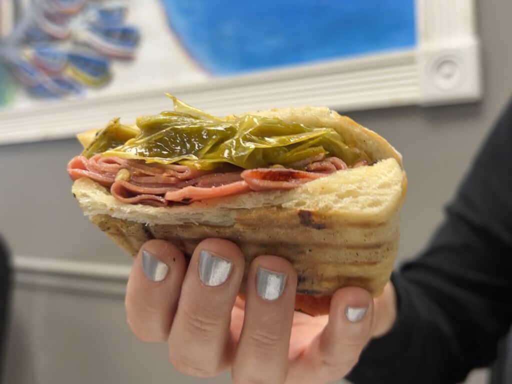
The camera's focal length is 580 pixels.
How long is the sandwich located at 251,190 physically? Reply in plain English.

4.4 inches end to end.

The sandwich located at 251,190 is how far from the camera? Reply in plain English.

The camera is 7.3 inches from the sandwich located at 251,190.

Where along the depth axis is the bread slice located at 284,219, counting from the camera? Reply in plain English.

Looks like 7.5 inches.

